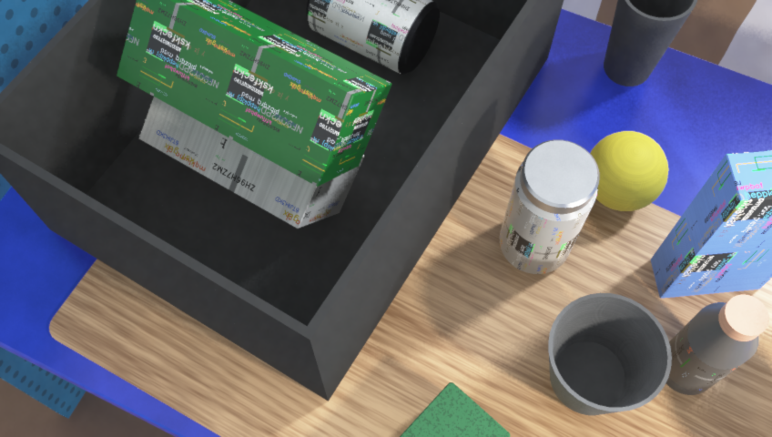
- Check whether the distance from the camera to the jar @ (x=548, y=206) exceeds 30 centimeters.
- Yes.
- Report the depth value at the box @ (x=722, y=232). Measure in cm.
- 60.6 centimeters.
- Depth of the point at (x=243, y=254) from the viewer (cm)?
- 74.8 centimeters.
